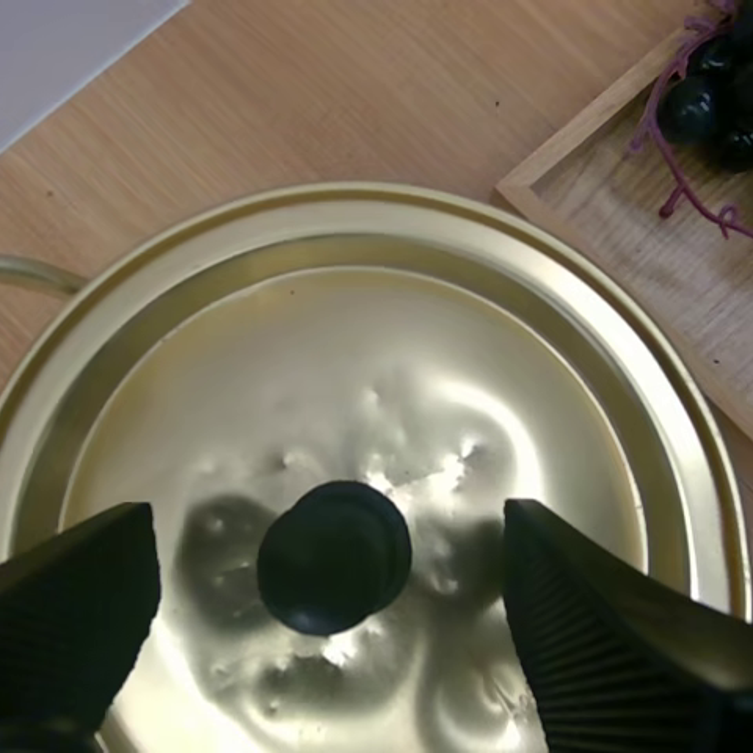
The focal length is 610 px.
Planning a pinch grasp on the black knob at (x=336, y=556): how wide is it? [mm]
Around 23 millimeters across.
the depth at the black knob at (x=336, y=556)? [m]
0.105 meters, roughly.
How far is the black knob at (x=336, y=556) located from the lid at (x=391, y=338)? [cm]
Estimated: 5.6 centimeters.
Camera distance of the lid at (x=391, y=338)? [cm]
It's about 14.3 centimeters away.
